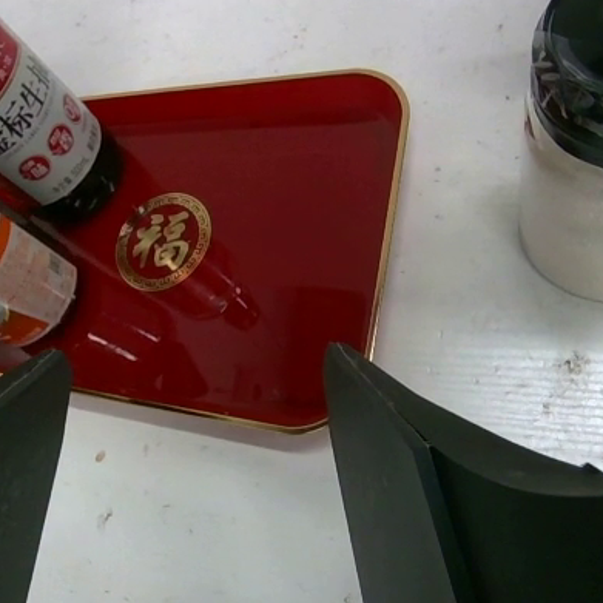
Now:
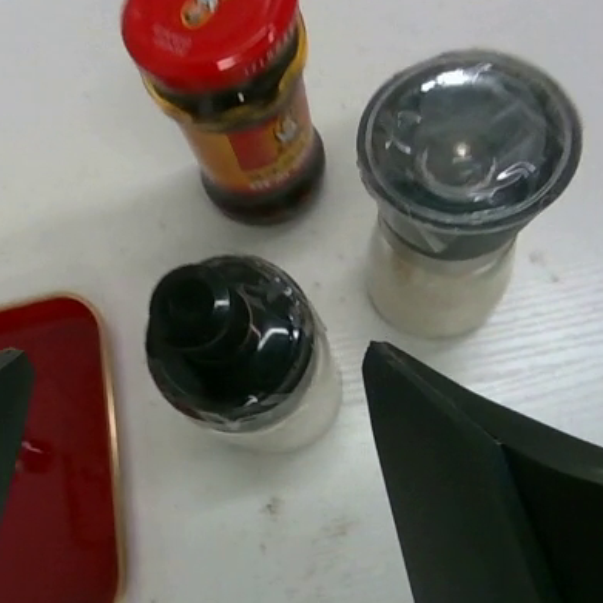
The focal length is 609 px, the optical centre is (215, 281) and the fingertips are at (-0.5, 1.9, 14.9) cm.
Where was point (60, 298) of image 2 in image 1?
[364, 75]
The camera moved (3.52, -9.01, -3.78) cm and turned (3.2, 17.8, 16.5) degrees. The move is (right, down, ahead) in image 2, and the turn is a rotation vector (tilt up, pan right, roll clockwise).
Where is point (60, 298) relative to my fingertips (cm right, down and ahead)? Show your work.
In image 1: (364, 75)
Lens distortion: small
Corrected for the turn = (364, 75) rotated by (-3.2, -17.8, -16.5) degrees = (116, 108)
Disparity in y = 108 - 298 = -190 px
Pixels from centre = 108 - 281 = -173 px
Depth = (focal length * move down - pixels from centre * move ahead) / disparity = (609 * (-9.01) - (-173) * (-3.78)) / (-190) = (-5487.09 - 653.94) / (-190) = -6141.03 / (-190) = 32.3 cm
Right of the camera = (x - centre x) * depth / focal length = (60 - 215) * 32.3 / 609 = -8.2 cm
Down from the camera = (y - centre y) * depth / focal length = (298 - 281) * 32.3 / 609 = 0.9 cm
From the fingertips = (right, down, depth) - fingertips = (-8.2, 0.9, 32.3) - (-0.5, 1.9, 14.9) = (-7.7, -1.0, 17.4) cm
Would the fingertips close on that exact spot? no
